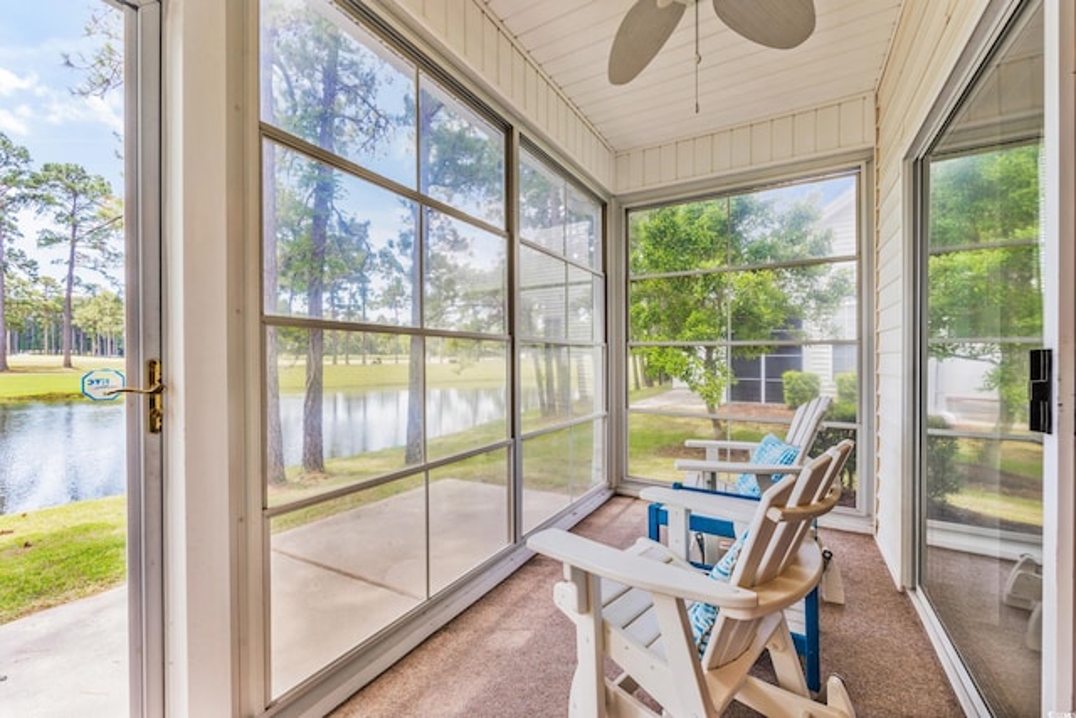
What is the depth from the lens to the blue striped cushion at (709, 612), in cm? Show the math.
Opposite edges: (746, 530), (699, 656)
True size parallel to the image plane ~ 36.7 cm
Apparent size = sqrt((746 - 699)**2 + (656 - 530)**2) = 134 px
Focal length ~ 460 px
Distance = focal length * true size / apparent size = 460 * 36.7 / 134 = 126.0 cm
